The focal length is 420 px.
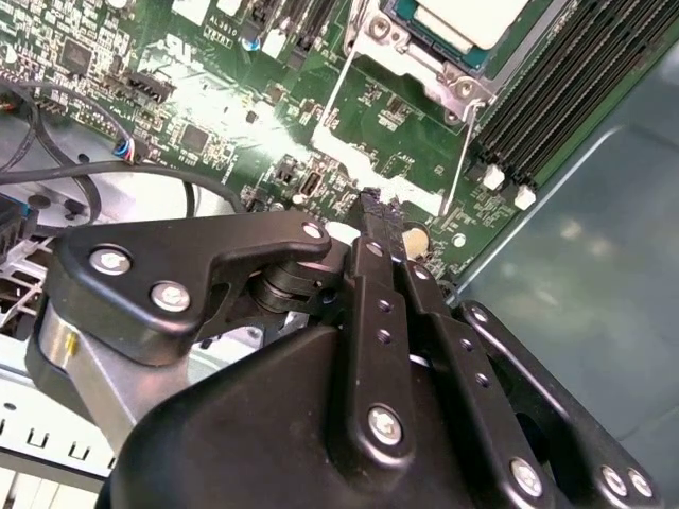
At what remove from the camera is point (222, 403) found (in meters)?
0.061

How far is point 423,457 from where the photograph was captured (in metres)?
0.069

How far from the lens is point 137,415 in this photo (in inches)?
2.43

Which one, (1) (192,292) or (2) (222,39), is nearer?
(1) (192,292)

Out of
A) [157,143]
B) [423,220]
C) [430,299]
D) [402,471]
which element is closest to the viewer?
[402,471]

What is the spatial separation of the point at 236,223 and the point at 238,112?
0.115 meters

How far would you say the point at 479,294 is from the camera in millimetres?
229

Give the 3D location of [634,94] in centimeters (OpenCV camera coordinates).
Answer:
(13.5, -7.2, 18.9)

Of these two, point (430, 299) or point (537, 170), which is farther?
point (537, 170)

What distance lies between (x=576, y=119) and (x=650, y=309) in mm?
98

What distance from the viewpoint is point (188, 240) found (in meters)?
0.086

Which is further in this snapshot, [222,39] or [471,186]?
[471,186]

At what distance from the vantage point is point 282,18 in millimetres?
169

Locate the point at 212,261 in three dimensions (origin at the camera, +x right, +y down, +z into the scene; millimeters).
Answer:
(-25, 2, 84)

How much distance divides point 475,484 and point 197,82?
0.188 meters

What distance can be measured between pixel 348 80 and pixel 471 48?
0.054 metres

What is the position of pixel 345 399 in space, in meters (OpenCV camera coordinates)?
(0.001, 0.023, 0.065)

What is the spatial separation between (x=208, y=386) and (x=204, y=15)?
168mm

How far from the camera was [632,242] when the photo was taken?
6.30 inches

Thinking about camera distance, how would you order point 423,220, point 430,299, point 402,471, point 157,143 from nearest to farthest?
point 402,471
point 430,299
point 157,143
point 423,220

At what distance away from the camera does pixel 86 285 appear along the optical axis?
0.065 m

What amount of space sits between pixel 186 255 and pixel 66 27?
0.527 feet

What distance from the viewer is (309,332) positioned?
8.6 cm
